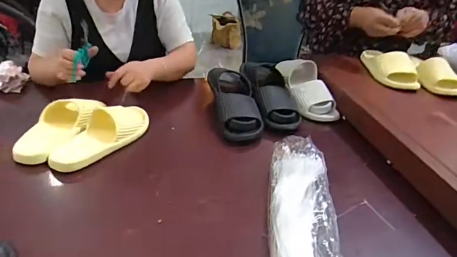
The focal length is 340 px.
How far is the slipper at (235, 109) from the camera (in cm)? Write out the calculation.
Edge pixels: (225, 68), (246, 141)
Actual span parallel to the image plane ≈ 20.1 cm
Apparent span = √((246 − 225)² + (141 − 68)²) = 76 px
Depth = focal length × actual span ÷ apparent span = 340 × 20.1 ÷ 76 = 89.9 cm
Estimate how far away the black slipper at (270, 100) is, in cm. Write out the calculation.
Edge pixels: (255, 62), (288, 130)
Actual span parallel to the image plane ≈ 20.5 cm
Apparent span = √((288 − 255)² + (130 − 62)²) = 76 px
Depth = focal length × actual span ÷ apparent span = 340 × 20.5 ÷ 76 = 91.7 cm
